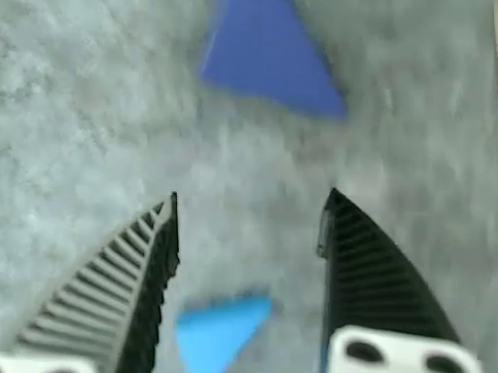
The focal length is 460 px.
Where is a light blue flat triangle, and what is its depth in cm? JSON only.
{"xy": [216, 331], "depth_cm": 16.1}
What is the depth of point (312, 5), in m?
0.14
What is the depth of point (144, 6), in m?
0.14
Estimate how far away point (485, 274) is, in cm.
16.8
